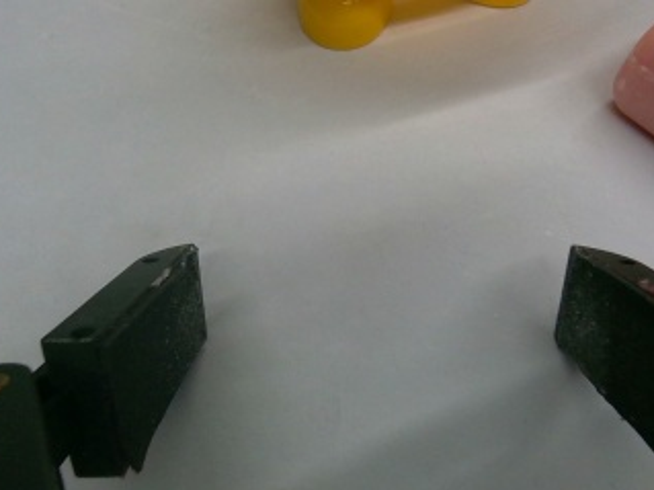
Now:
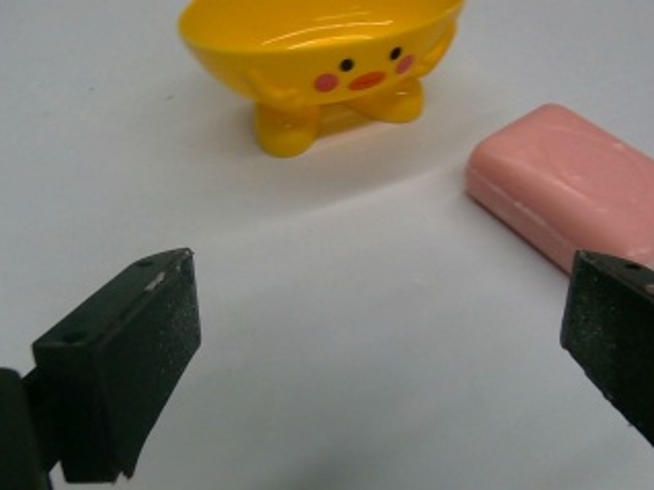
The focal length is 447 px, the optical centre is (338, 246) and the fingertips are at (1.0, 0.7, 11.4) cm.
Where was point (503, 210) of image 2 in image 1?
out of view
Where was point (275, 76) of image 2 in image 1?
out of view
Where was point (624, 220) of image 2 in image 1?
out of view
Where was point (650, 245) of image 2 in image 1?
out of view
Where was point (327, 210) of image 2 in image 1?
[406, 125]
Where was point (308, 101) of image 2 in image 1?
out of view
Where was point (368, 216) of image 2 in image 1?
[467, 135]
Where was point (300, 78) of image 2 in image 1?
out of view
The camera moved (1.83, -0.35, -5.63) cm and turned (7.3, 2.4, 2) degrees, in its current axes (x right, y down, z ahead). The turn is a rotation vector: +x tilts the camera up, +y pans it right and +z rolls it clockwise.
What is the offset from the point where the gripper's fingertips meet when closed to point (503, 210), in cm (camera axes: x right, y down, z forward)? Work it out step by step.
In image 1: out of view, so can't triangulate
Depth by eye ≈ 17.9 cm
Right of the camera = (x - centre x) * depth / focal length = (503 - 338) * 17.9 / 447 = 6.6 cm
Down from the camera = (y - centre y) * depth / focal length = (210 - 246) * 17.9 / 447 = -1.4 cm
Offset = (right, down, depth) - fingertips = (6.6, -1.4, 17.9) - (1.0, 0.7, 11.4) = (5.6, -2.1, 6.5) cm
Between the fingers? no
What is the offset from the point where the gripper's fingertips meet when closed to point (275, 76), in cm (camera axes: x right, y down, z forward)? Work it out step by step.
In image 1: out of view, so can't triangulate
Depth by eye ≈ 16.8 cm
Right of the camera = (x - centre x) * depth / focal length = (275 - 338) * 16.8 / 447 = -2.4 cm
Down from the camera = (y - centre y) * depth / focal length = (76 - 246) * 16.8 / 447 = -6.4 cm
Offset = (right, down, depth) - fingertips = (-2.4, -6.4, 16.8) - (1.0, 0.7, 11.4) = (-3.4, -7.1, 5.4) cm
Between the fingers? no
